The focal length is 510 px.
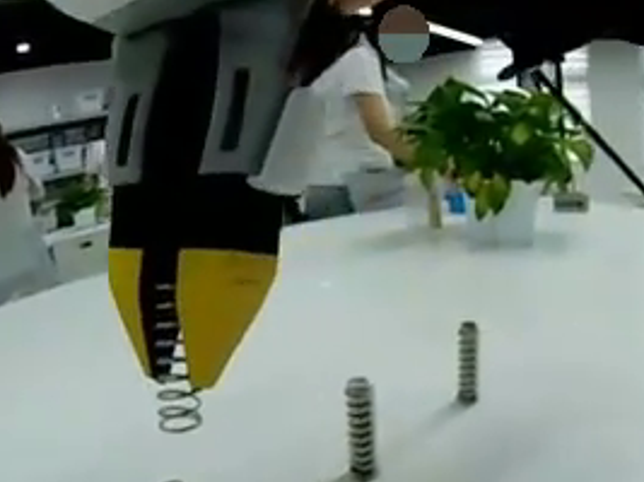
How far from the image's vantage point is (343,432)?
31.7cm

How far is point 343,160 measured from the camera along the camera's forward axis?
1757mm

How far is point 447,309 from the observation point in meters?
0.569

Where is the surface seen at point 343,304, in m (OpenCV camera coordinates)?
(0.026, 0.078, 0.623)

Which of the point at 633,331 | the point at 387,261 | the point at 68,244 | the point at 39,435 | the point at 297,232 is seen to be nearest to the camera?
the point at 39,435

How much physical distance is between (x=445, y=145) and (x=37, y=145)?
16.350 feet

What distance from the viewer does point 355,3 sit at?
0.191 meters

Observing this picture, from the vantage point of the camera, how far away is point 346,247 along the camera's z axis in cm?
105.3

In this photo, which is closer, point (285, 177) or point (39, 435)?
point (285, 177)

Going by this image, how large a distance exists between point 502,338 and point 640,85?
205.90 inches

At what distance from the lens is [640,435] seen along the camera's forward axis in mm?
266

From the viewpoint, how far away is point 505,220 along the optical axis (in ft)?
3.067

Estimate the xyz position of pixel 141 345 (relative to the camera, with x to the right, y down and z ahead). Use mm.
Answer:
(-63, 33, 167)

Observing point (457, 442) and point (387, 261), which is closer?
point (457, 442)

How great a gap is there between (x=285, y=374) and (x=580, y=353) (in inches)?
10.39

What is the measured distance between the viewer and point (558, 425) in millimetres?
293

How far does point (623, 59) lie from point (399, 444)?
5599 millimetres

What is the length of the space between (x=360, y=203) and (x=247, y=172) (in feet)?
5.279

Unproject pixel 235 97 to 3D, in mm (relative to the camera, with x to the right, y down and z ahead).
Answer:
(-26, -44, 150)

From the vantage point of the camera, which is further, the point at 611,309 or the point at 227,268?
the point at 611,309

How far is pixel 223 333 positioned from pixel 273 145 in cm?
5.8

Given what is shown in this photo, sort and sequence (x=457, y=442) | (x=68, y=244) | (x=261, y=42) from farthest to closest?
(x=68, y=244) → (x=457, y=442) → (x=261, y=42)

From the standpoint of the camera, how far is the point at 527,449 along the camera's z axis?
10.65 inches
